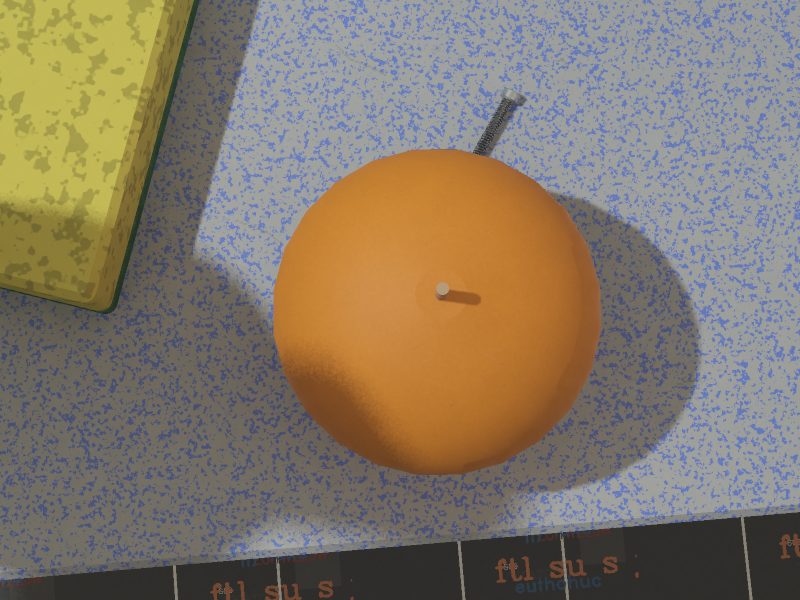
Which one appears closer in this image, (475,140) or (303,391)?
(303,391)

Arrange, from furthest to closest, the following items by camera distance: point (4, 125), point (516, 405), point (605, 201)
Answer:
point (605, 201)
point (4, 125)
point (516, 405)

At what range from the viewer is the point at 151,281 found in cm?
37.1

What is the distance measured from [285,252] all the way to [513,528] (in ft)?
0.305

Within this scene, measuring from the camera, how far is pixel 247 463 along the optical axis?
1.199 ft

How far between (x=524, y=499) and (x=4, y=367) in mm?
134

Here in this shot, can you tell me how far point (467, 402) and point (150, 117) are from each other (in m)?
0.111

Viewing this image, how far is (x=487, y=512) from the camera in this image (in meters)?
0.364

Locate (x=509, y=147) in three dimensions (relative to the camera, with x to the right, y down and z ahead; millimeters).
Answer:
(28, -39, 375)

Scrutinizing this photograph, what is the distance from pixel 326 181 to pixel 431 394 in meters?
0.090

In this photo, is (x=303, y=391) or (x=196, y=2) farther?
(x=196, y=2)

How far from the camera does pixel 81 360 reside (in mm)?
368

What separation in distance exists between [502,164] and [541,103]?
0.186 feet

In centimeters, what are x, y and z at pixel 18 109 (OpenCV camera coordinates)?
(-9.0, -4.5, 34.6)

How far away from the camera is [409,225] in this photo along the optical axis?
0.305m

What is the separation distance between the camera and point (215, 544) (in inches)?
14.30

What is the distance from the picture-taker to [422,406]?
30.5 centimetres

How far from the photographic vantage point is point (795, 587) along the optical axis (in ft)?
3.873

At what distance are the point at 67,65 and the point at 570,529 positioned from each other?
0.166 meters

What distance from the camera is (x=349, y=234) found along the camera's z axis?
309 mm

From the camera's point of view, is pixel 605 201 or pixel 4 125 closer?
pixel 4 125

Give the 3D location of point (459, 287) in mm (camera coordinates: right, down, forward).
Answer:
(12, -3, 301)

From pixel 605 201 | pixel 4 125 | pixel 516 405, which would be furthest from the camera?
pixel 605 201
